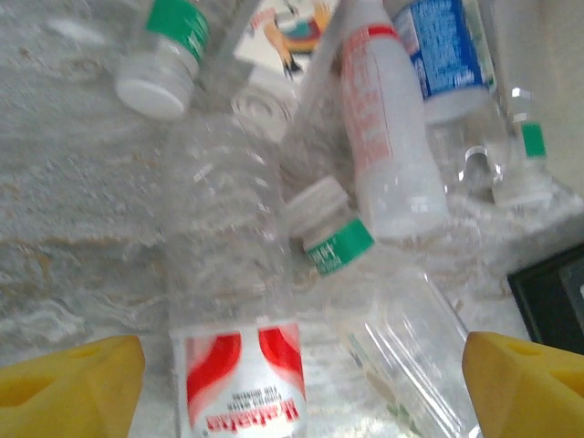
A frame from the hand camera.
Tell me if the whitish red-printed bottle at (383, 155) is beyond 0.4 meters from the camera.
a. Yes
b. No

b

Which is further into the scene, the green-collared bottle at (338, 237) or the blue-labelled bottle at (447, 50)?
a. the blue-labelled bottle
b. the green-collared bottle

a

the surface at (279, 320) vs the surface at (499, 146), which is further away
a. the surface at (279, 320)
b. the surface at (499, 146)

b

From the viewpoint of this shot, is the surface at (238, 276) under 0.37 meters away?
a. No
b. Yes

b

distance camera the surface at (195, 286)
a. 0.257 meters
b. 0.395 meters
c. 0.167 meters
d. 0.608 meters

c

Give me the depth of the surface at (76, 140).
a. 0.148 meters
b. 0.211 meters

b

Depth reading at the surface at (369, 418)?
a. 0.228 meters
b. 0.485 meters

a

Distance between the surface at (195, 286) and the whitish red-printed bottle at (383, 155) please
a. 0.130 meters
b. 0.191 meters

a

